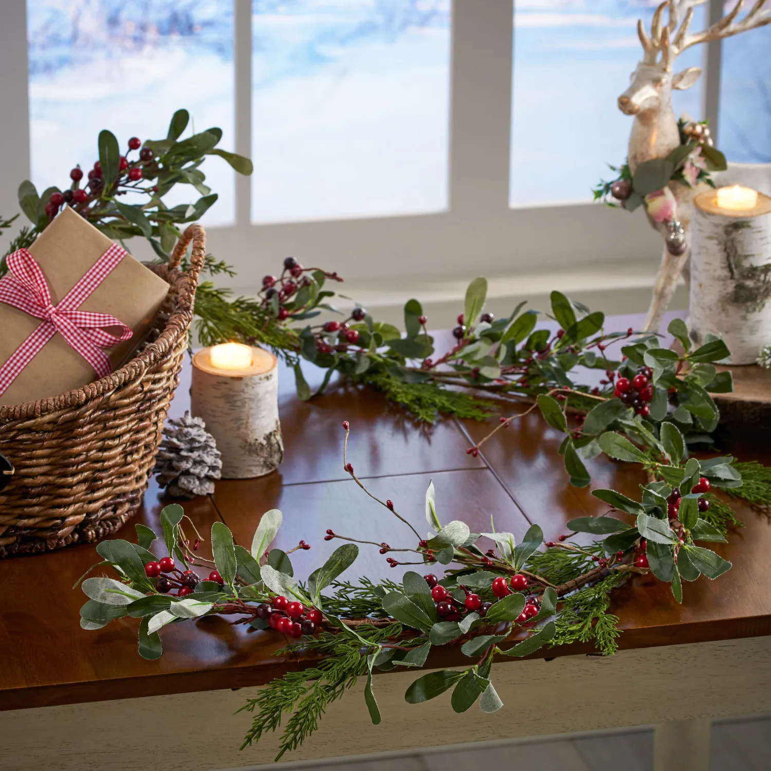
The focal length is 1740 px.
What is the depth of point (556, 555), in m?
1.283
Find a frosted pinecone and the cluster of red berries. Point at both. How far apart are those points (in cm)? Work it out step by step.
Frosted pinecone: at (187, 458), depth ≈ 140.0 cm
Cluster of red berries: at (98, 179), depth ≈ 151.2 cm
Difference in the image plane ≈ 25.4 cm
Depth difference = 151.2 − 140.0 = 11.2 cm
Straight-line distance = √(difference in the image plane² + depth difference²) = √(25.4² + 11.2²) = 27.8 cm
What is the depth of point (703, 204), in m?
1.531
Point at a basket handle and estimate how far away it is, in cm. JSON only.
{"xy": [197, 251], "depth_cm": 138.7}
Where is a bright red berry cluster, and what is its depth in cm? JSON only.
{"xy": [290, 617], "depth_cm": 119.3}
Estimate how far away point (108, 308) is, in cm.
136.5
